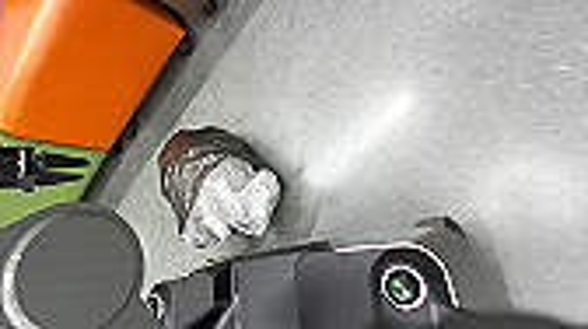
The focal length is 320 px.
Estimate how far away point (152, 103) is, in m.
1.32
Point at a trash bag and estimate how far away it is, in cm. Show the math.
Pixel: (218, 180)
Edge pixels: (166, 193), (270, 174)
Apparent size = √((270 − 166)² + (193 − 174)²) = 106 px
Real size ≈ 27.1 cm
Distance from the camera = focal length × real size ÷ apparent size = 320 × 27.1 ÷ 106 = 81.8 cm
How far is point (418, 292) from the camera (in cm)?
38.4
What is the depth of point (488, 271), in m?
0.59
